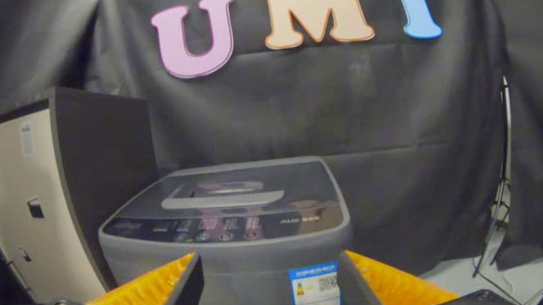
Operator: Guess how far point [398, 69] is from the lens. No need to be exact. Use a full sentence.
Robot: The estimated depth of point [398, 69] from the camera is 68 cm.
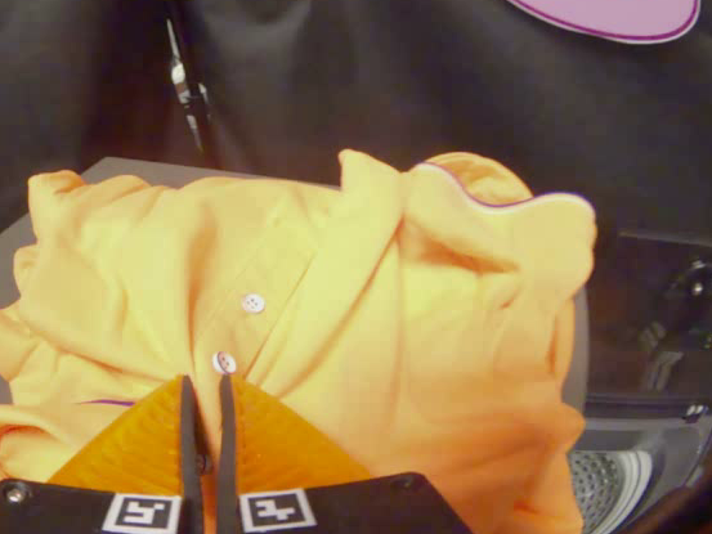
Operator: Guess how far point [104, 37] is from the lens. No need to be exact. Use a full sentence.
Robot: The estimated depth of point [104, 37] from the camera is 29 cm.
